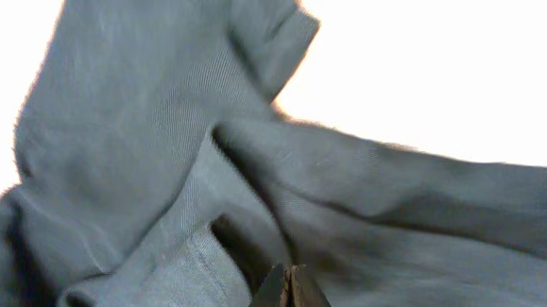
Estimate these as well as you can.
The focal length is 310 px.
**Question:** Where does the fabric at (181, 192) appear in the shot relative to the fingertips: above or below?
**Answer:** above

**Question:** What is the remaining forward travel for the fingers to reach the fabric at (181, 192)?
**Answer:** about 7.5 cm

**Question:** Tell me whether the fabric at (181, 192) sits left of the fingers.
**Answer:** yes

